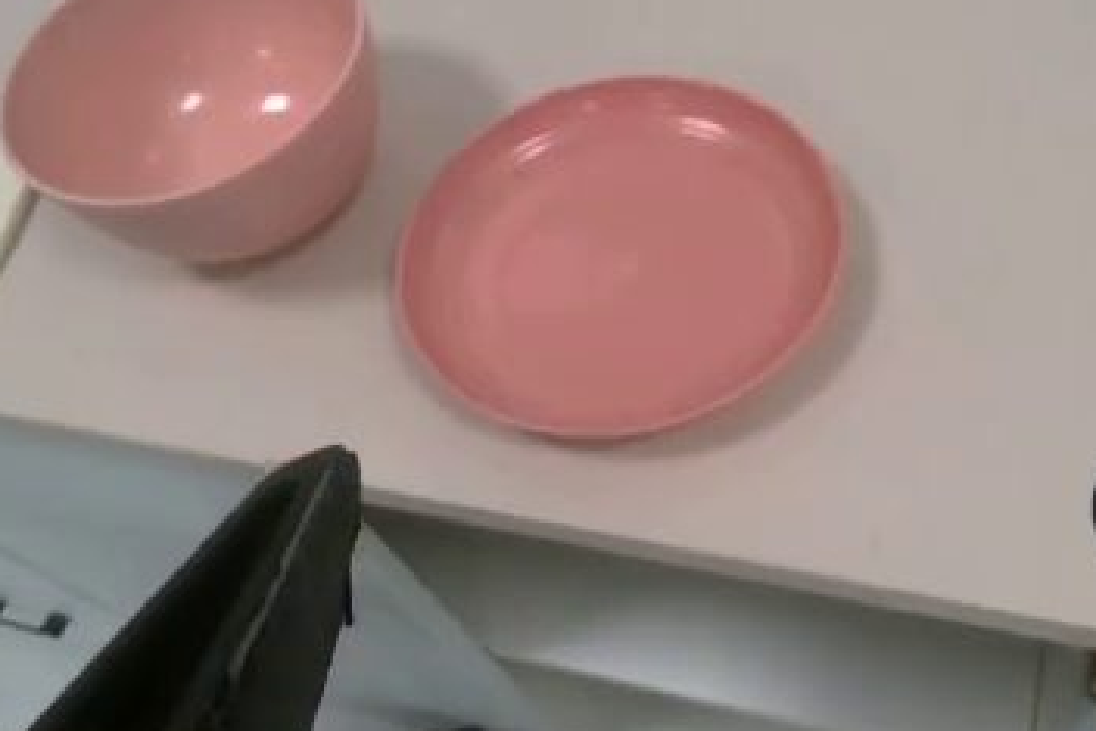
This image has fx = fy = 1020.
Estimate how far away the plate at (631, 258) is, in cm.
41.2
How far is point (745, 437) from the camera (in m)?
0.391
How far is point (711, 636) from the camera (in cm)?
74.6
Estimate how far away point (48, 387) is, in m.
0.441
